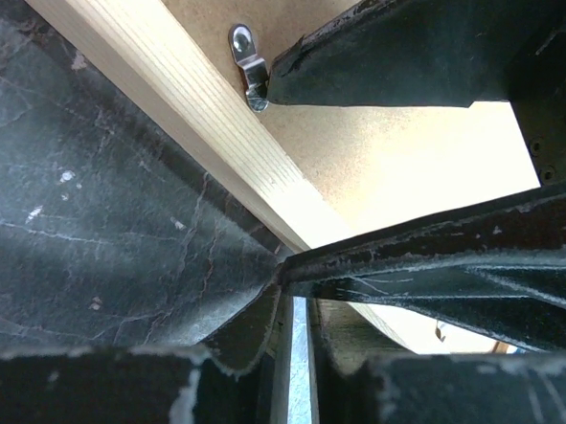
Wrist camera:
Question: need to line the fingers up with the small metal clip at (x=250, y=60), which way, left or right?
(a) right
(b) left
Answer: (b)

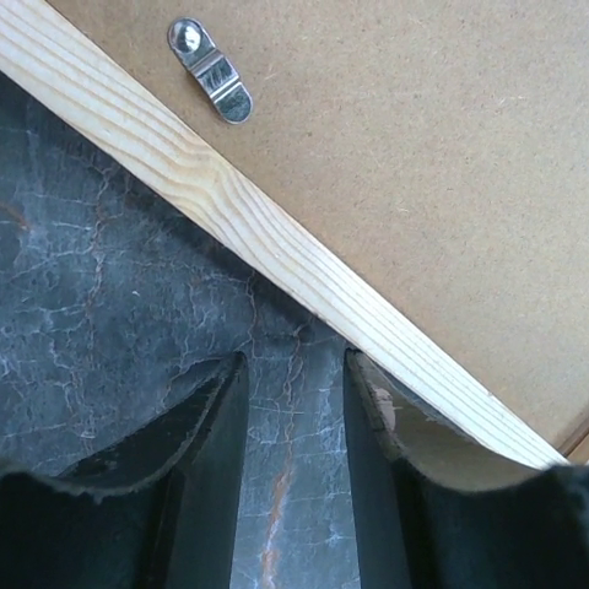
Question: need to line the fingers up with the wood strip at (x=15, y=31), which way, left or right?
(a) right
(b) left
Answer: (b)

